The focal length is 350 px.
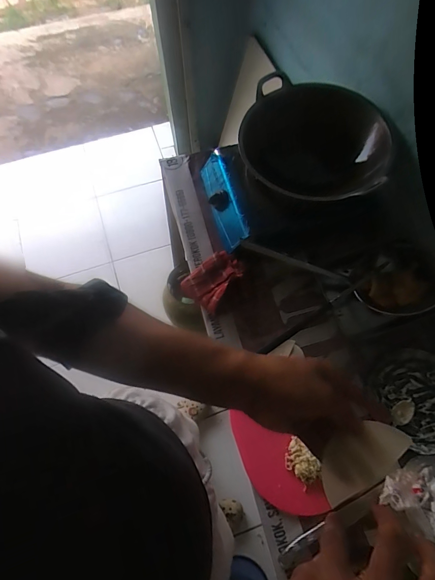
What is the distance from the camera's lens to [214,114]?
1.664m

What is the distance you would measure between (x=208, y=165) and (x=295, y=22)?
0.777 m

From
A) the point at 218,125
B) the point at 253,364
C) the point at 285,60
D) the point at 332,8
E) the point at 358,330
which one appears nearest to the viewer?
the point at 253,364

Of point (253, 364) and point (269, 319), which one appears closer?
point (253, 364)

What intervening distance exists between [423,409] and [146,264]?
1.322m

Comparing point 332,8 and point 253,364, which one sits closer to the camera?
point 253,364

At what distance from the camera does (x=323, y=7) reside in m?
1.183

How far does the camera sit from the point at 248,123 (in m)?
0.793

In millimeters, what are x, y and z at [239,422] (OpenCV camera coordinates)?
(45, 274, 715)

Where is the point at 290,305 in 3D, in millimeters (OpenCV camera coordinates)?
(176, 38, 827)

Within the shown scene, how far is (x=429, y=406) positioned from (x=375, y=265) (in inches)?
12.04

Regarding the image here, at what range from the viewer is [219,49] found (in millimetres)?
1369

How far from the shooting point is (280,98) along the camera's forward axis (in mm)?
800

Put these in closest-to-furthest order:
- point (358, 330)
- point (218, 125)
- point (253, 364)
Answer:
point (253, 364), point (358, 330), point (218, 125)

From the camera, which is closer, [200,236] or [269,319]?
[269,319]

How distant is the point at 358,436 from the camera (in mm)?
316

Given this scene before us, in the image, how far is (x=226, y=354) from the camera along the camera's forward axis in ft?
1.057

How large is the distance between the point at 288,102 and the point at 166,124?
4.450ft

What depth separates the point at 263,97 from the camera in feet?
2.607

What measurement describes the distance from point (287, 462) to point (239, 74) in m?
1.473

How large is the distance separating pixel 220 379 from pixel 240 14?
143.5 centimetres

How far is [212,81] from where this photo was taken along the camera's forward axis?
4.971 ft

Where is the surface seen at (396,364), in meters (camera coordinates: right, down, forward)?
(0.381, 0.158, 0.736)
